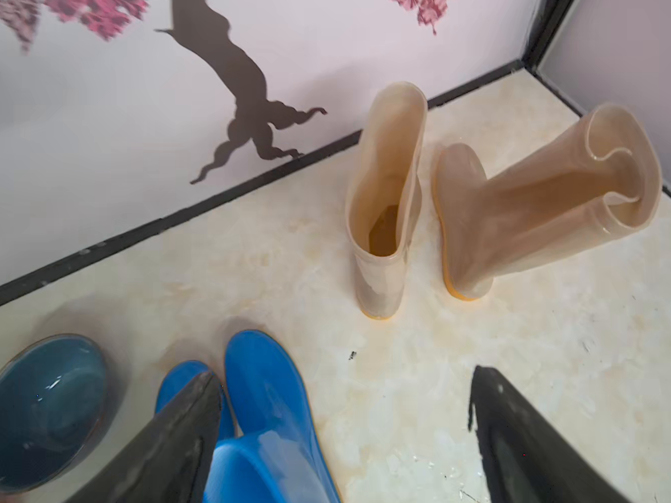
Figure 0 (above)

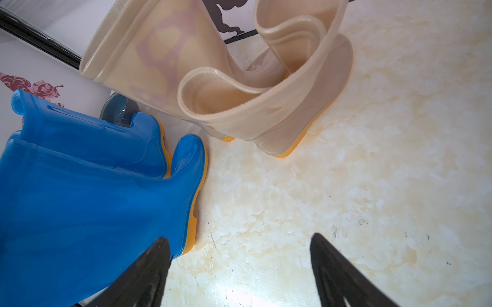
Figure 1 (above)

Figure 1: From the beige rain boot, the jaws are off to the right as seen in the photo.
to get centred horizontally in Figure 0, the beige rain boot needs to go left.
